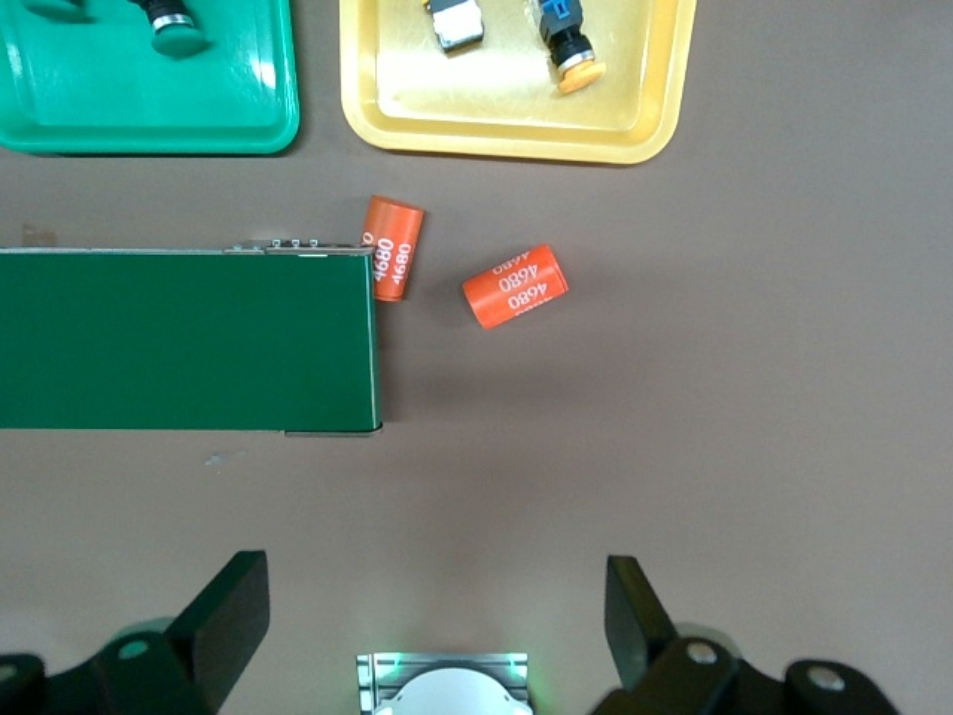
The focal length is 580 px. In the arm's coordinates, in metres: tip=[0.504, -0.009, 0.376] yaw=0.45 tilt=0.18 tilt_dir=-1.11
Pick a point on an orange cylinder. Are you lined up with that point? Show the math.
Orange cylinder: pixel (524, 282)
Where the gripper would land: (462, 303)
Error right in the picture ~ 0.052 m
Error up in the picture ~ 0.026 m
Picture right, in the arm's axes = (cos(yaw), sin(yaw)) = (cos(0.45), sin(0.45)) = (0.900, 0.435)
Picture up, in the arm's axes = (-sin(yaw), cos(yaw)) = (-0.435, 0.900)
Move = error right * picture right + error up * picture up = 0.052 * (0.900, 0.435) + 0.026 * (-0.435, 0.900) = (0.035, 0.046) m
Target = tip + move = (0.504, -0.009) + (0.035, 0.046) = (0.539, 0.037) m
Length of the move = sqrt(0.035**2 + 0.046**2) = 0.058 m
Lined up (within 0.02 m)? 0.058 >= 0.02, so no
